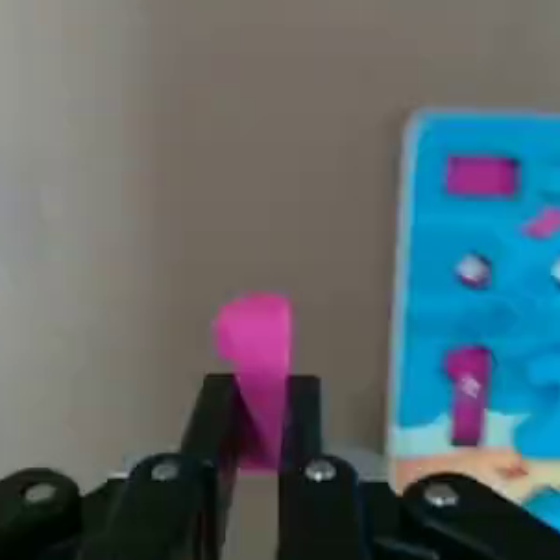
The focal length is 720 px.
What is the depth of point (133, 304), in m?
0.253
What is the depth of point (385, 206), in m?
0.249
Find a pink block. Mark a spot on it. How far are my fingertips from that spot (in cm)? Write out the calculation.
Where the fingertips would meet: at (264, 414), depth: about 15.6 cm
Pink block: at (474, 176), depth: about 24.4 cm
Ahead = object depth - fingertip depth = 24.4 - 15.6 = 8.8 cm
Right of the fingertips: about 6.7 cm
Down from the fingertips: about -5.3 cm
Straight-line distance = sqrt(ahead^2 + right^2 + down^2) = sqrt(8.8^2 + 6.7^2 + (-5.3)^2) = 12.3 cm
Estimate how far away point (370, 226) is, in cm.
25.0
